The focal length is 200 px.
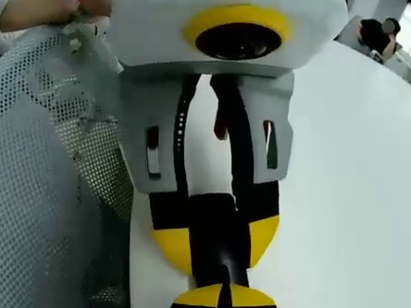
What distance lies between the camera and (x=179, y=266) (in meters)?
0.12

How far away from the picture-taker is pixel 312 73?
1.052 feet

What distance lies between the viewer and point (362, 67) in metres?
0.44

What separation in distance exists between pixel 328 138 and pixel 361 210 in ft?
0.33

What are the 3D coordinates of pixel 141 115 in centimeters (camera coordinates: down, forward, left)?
(-1.9, 9.0, 3.1)

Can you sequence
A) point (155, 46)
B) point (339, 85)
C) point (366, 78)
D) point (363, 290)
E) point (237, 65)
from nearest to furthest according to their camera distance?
point (155, 46)
point (237, 65)
point (363, 290)
point (339, 85)
point (366, 78)

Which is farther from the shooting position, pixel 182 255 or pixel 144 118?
pixel 182 255

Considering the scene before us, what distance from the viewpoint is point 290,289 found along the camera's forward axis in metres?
0.12

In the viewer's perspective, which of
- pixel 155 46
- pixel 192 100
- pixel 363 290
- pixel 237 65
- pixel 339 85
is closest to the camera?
pixel 155 46

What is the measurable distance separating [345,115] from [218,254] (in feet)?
0.93

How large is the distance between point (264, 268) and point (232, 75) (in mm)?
139

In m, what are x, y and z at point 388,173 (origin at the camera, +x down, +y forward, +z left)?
(0.013, 0.191, -0.263)

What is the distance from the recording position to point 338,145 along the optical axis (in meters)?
0.21

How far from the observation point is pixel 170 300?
11.4cm

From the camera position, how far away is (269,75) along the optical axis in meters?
0.09

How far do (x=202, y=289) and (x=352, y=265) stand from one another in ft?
0.50

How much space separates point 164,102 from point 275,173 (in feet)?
0.24

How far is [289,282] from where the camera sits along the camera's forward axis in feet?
0.40

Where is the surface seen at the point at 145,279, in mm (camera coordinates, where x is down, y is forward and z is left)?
(94, 124, 50)

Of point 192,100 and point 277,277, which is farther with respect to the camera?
point 192,100

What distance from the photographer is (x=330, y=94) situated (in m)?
0.28

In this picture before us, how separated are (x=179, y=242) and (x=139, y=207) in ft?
0.21
